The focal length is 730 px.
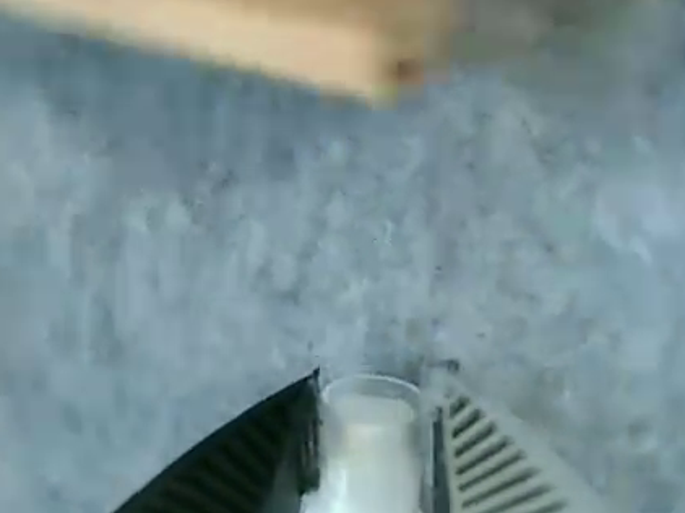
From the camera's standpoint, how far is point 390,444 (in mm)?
118

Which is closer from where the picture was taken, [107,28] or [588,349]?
[107,28]

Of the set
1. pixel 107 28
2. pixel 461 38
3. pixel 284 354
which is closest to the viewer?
pixel 107 28

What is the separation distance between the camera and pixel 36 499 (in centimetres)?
15.7

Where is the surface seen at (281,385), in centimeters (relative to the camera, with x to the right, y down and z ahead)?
(-1.1, 2.4, 13.5)

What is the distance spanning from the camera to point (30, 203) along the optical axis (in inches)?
5.31

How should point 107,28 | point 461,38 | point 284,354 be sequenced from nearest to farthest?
point 107,28, point 461,38, point 284,354

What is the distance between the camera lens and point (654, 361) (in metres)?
0.117

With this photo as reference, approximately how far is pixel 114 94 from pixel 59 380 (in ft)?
0.193

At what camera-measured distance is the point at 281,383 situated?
13.5 centimetres

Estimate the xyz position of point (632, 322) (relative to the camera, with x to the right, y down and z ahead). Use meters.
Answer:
(0.046, 0.010, 0.116)

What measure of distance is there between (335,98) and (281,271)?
0.031 meters

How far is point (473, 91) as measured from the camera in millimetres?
111

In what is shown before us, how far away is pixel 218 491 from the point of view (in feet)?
0.330

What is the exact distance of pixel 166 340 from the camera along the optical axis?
13.7 cm

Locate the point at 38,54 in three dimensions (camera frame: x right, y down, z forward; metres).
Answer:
(-0.051, -0.034, 0.125)

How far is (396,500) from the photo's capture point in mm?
121

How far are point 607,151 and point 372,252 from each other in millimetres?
40

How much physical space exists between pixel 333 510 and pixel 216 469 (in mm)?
27

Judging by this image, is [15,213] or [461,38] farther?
[15,213]

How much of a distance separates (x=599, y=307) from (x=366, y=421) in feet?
0.137

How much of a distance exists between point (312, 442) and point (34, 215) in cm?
6.6
